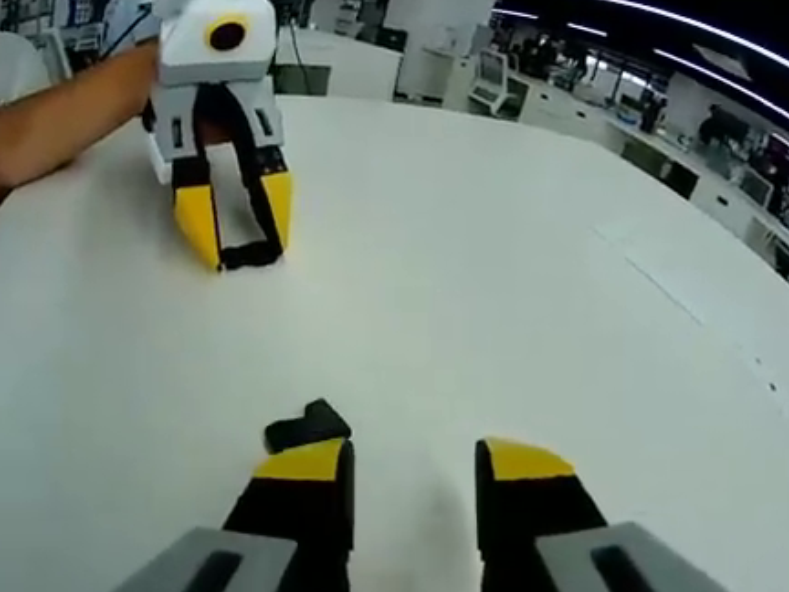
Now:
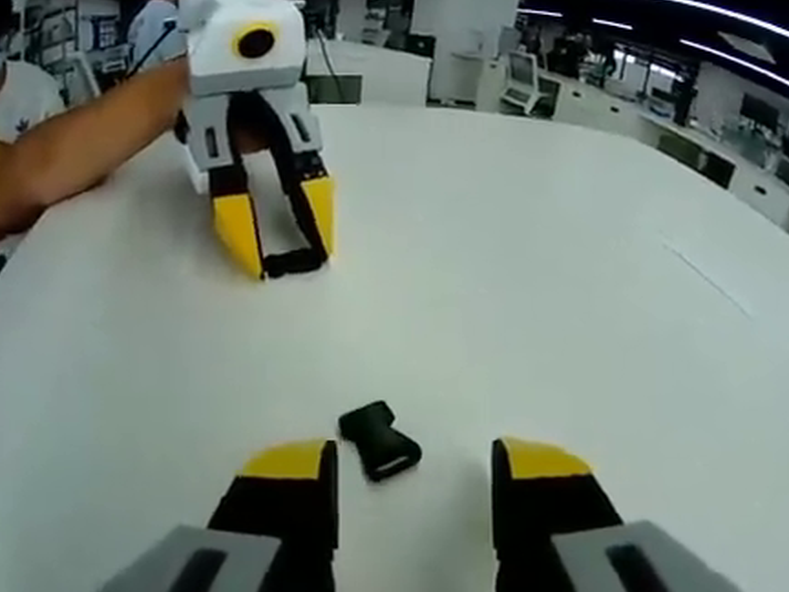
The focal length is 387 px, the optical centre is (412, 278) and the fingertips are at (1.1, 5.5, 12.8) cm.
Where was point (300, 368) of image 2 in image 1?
[254, 364]
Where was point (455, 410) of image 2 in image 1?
[411, 411]
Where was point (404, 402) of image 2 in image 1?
[358, 402]
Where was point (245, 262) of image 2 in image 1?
[204, 253]
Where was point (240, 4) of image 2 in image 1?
out of view
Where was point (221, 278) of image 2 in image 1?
[180, 269]
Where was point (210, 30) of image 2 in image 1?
[184, 19]
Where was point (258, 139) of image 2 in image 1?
[222, 131]
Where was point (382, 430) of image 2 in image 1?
[324, 428]
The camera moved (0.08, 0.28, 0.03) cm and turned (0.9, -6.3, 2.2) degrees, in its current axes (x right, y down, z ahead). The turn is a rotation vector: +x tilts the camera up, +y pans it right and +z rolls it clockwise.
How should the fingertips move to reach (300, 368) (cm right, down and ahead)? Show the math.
In image 1: (254, 364)
Lens distortion: small
Corrected for the turn = (254, 364) rotated by (-0.9, 6.3, -2.2) degrees = (305, 372)
Parallax in x = 305 − 300 = 5 px, too small to triangulate
Depth by eye ≈ 15.9 cm
Right of the camera ≈ -4.8 cm
Down from the camera ≈ 3.9 cm
From the fingertips = (right, down, depth) − fingertips = (-4.8, 3.9, 15.9) − (1.1, 5.5, 12.8) = (-5.9, -1.6, 3.1) cm
If I closed now, would that point be between the fingertips? no
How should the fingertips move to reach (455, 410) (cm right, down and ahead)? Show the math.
In image 1: (411, 411)
Lens distortion: small
Corrected for the turn = (411, 411) rotated by (-0.9, 6.3, -2.2) degrees = (459, 418)
Parallax in y = 418 − 410 = 8 px, too small to triangulate
Depth by eye ≈ 15.1 cm
Right of the camera ≈ 1.8 cm
Down from the camera ≈ 5.4 cm
From the fingertips = (right, down, depth) − fingertips = (1.8, 5.4, 15.1) − (1.1, 5.5, 12.8) = (0.7, -0.1, 2.3) cm
If I closed now, would that point be between the fingertips? no
